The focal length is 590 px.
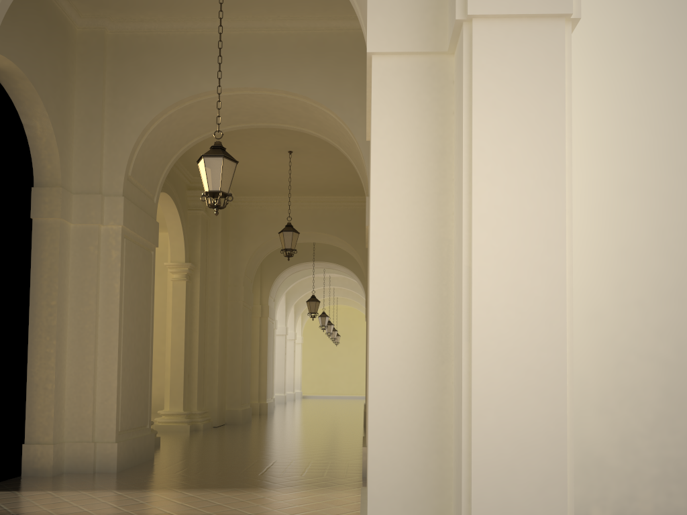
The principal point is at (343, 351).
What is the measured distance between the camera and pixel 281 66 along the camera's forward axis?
860 centimetres

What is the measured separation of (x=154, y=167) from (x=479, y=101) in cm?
728

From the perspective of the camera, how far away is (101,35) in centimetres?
862

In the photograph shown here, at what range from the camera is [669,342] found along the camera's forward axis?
5.18m

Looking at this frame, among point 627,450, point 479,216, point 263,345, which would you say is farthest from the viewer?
point 263,345

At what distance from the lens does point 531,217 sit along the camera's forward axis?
3.47m

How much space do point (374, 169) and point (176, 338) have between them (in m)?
11.9

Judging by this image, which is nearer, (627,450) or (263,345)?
(627,450)

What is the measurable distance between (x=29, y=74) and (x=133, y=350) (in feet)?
12.9

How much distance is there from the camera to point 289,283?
26.9 meters

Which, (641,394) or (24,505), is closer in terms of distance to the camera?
(641,394)

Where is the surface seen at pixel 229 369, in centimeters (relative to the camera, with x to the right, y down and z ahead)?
(-329, 54, 1699)

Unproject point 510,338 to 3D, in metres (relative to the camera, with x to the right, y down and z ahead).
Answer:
(0.98, -0.08, 3.44)

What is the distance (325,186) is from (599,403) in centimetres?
1222

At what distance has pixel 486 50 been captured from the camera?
3.52m

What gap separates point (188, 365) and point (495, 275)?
12.8 metres

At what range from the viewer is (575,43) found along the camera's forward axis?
17.5 ft

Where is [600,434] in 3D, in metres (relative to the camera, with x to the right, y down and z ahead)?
(2.26, 0.74, 5.16)

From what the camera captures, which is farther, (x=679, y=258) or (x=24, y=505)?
(x=24, y=505)

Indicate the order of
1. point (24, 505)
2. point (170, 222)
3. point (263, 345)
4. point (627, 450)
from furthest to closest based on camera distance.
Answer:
1. point (263, 345)
2. point (170, 222)
3. point (24, 505)
4. point (627, 450)

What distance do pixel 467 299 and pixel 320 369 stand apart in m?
40.2

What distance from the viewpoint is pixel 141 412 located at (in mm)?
9409

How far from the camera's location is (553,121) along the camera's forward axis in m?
3.49
